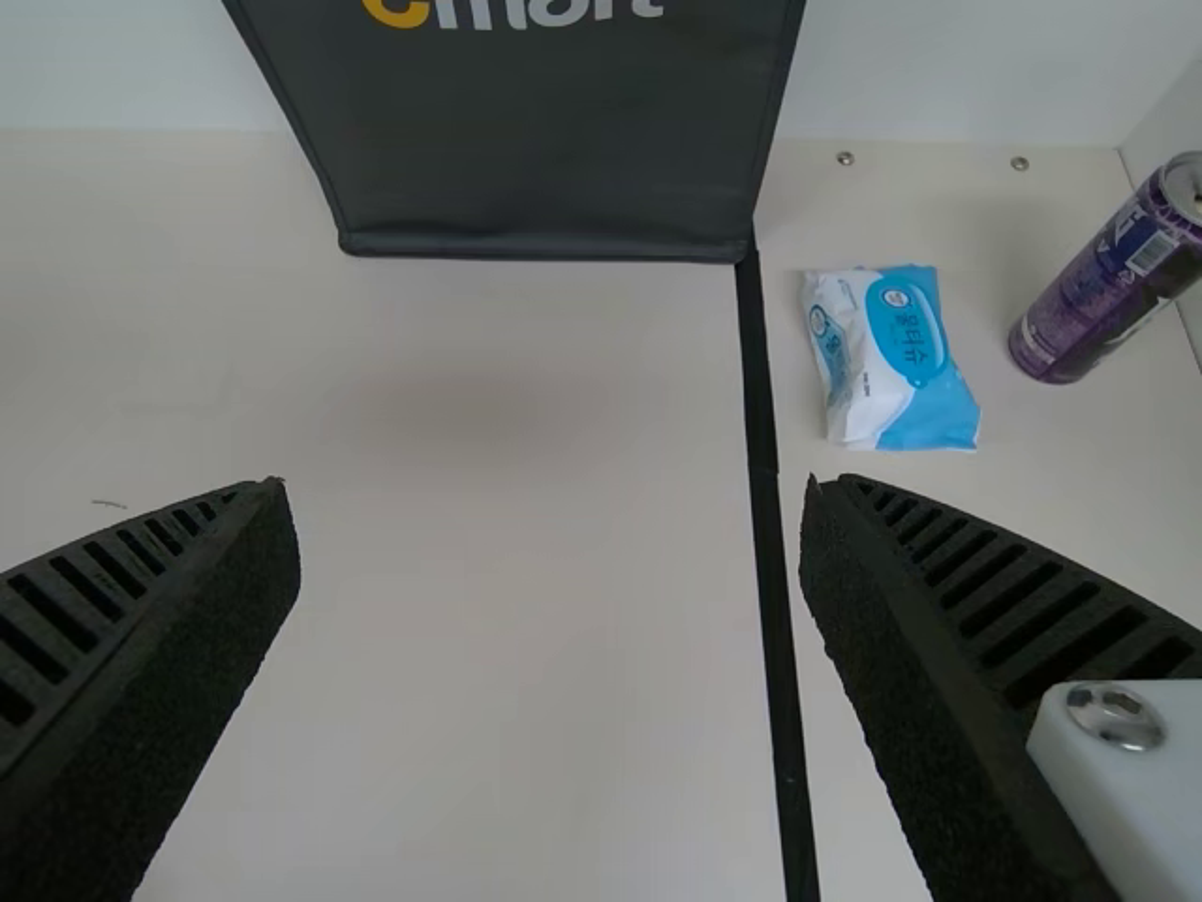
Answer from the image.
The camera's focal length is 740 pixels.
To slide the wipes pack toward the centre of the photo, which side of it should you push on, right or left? Right.
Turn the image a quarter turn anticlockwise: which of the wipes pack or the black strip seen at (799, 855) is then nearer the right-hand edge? The black strip.
